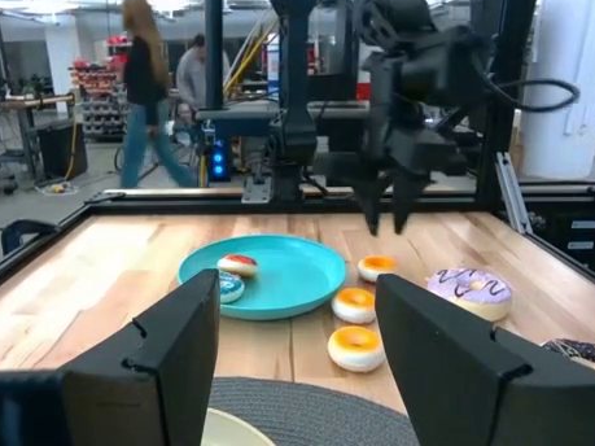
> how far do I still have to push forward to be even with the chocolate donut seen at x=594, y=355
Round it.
Approx. 16 cm.
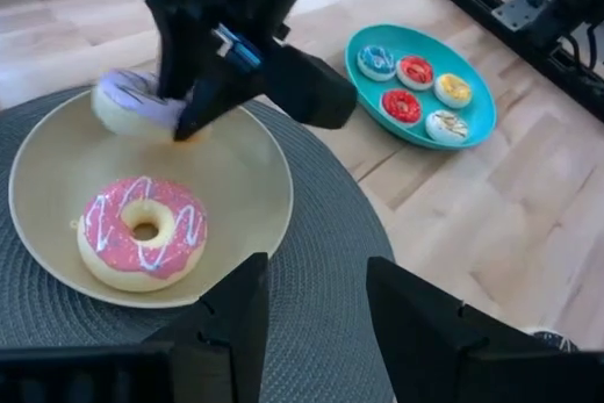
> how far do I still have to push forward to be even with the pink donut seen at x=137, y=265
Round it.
Approx. 11 cm.
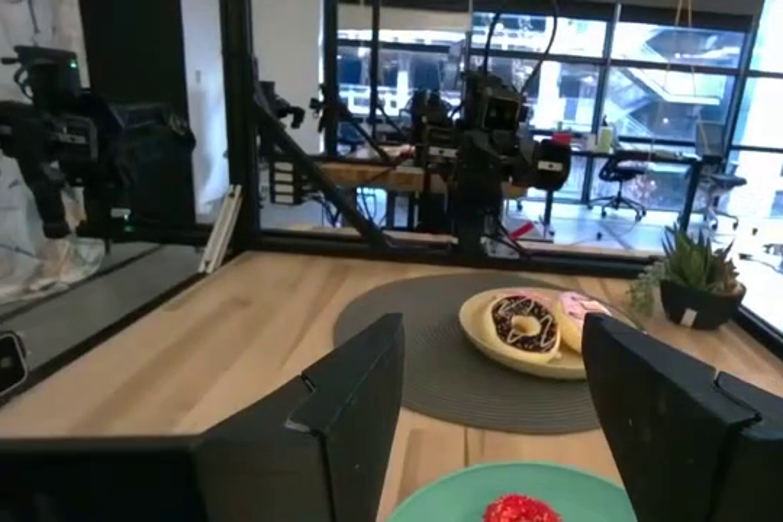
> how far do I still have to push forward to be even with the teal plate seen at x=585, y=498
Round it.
Approx. 13 cm.
